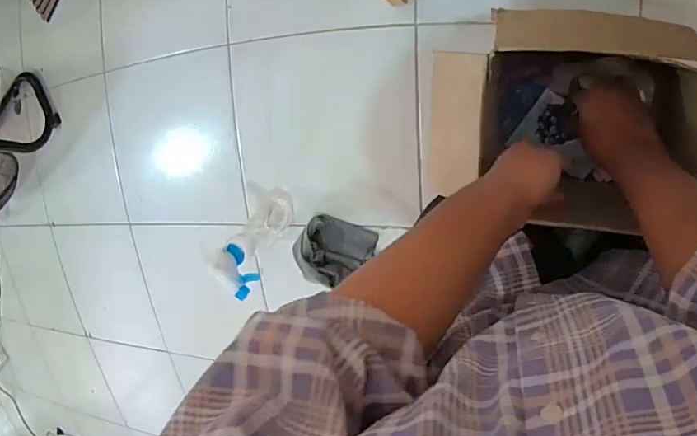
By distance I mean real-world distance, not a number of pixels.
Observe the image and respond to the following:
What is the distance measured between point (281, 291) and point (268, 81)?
1.162 feet

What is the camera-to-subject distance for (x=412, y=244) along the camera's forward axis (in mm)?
380

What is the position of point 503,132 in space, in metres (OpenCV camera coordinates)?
(0.193, -0.111, 0.618)

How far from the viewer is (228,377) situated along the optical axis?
0.297 meters

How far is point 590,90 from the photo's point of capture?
19.65 inches

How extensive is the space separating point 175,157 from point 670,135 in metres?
0.785

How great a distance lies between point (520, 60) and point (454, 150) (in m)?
0.184

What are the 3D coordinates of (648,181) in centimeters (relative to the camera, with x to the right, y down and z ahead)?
(26.9, -3.9, 40.4)

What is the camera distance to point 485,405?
27.0 centimetres

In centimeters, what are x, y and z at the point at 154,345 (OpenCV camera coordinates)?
(-46.6, 27.4, 109.7)

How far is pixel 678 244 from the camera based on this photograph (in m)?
0.364

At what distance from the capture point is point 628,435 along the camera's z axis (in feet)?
0.610

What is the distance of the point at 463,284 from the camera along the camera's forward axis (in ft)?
1.307

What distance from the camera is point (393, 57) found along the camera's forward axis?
2.287 ft

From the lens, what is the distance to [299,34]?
0.724 m

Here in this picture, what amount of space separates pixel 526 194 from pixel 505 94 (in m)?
0.241

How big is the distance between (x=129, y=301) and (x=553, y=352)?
1.022 metres
